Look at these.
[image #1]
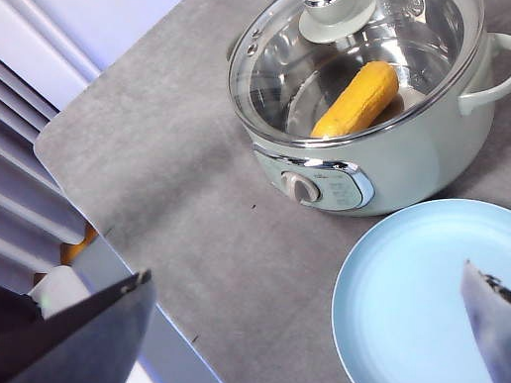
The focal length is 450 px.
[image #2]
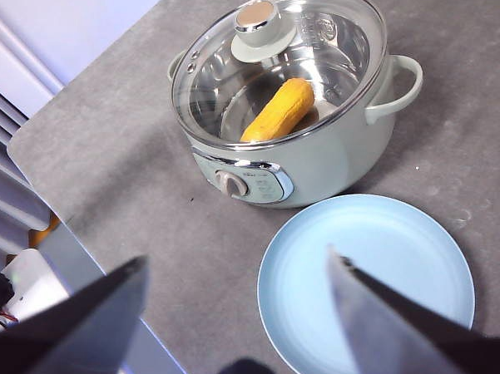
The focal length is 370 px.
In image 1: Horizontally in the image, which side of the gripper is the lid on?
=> Right
